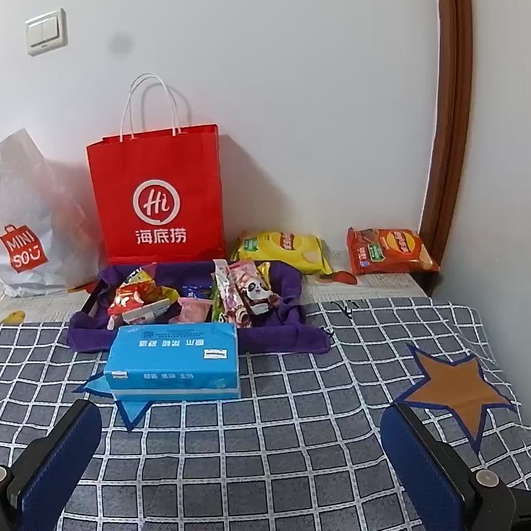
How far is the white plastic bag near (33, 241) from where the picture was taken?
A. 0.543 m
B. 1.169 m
A
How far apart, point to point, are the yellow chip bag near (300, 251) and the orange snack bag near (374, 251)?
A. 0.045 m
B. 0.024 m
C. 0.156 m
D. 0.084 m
C
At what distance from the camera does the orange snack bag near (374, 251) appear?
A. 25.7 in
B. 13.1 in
A
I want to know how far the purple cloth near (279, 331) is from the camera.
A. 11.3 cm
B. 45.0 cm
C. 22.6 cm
B
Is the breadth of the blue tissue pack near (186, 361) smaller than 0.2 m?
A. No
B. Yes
B
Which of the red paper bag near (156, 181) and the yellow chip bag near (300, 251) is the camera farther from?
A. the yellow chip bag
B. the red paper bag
A
